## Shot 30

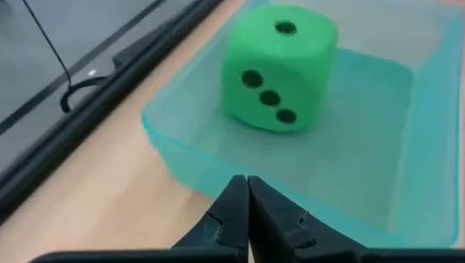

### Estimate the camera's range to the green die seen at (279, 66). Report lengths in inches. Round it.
about 8 in

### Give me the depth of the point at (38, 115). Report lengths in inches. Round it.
about 54 in

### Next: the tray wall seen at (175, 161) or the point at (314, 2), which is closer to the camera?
the tray wall seen at (175, 161)

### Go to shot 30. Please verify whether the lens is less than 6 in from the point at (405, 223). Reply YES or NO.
NO

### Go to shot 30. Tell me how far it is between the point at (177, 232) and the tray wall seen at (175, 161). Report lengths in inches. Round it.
about 2 in

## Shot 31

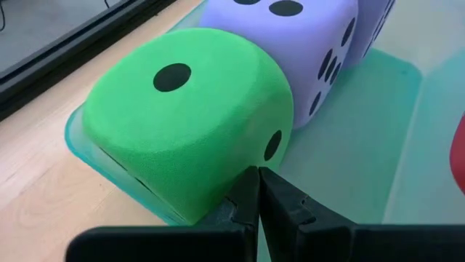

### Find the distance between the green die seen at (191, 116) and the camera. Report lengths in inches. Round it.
about 4 in

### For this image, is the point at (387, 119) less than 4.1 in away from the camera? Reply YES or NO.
NO

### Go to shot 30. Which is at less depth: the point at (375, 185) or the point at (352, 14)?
the point at (375, 185)

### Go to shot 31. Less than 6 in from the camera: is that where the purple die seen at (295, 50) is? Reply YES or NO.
YES

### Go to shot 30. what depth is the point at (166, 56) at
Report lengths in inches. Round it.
about 13 in

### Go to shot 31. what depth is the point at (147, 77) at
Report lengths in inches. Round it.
about 4 in

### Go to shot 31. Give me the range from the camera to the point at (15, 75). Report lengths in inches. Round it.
about 7 in

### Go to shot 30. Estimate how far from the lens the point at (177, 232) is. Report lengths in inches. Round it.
about 8 in

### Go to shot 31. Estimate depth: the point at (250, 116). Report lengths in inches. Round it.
about 4 in

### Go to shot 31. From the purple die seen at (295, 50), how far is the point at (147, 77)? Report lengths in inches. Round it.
about 3 in

